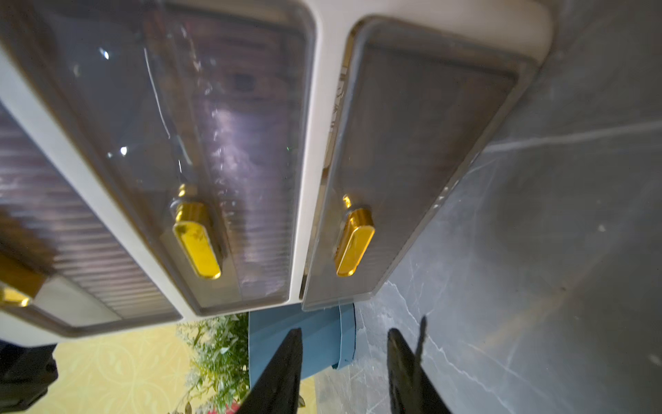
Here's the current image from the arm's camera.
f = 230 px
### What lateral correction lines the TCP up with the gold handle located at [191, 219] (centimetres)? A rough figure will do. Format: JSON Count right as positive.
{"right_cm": -6}

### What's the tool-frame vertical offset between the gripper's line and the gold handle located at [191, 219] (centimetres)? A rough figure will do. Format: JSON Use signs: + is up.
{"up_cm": 4}

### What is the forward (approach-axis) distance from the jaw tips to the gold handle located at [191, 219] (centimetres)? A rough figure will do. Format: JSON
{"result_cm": 2}

